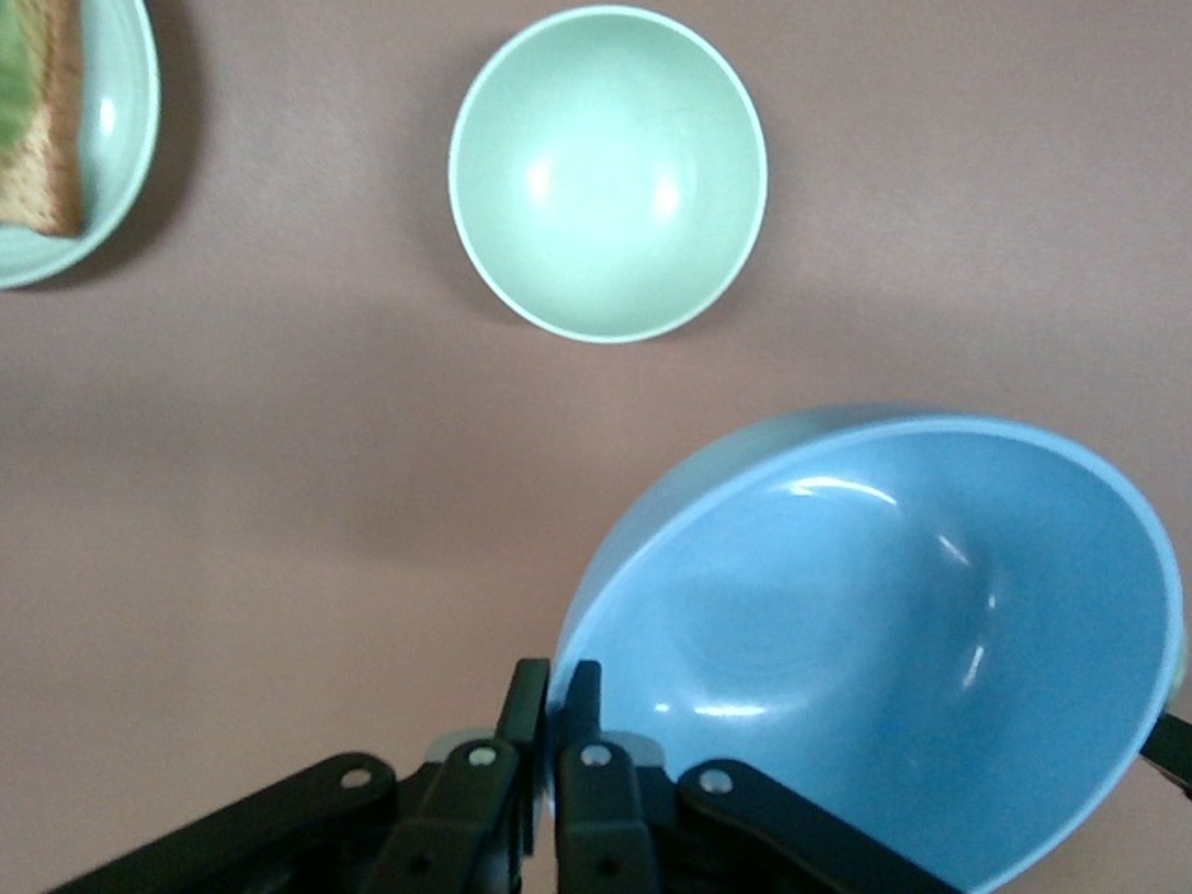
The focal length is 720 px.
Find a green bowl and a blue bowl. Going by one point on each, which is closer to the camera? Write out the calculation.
Green bowl: at (606, 168), depth: about 34.6 cm
Blue bowl: at (904, 609), depth: about 19.0 cm
Comparison: 19.0 < 34.6
Closer to the camera: blue bowl
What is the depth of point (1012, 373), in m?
0.40
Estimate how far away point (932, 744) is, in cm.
18.7
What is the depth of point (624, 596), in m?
0.18
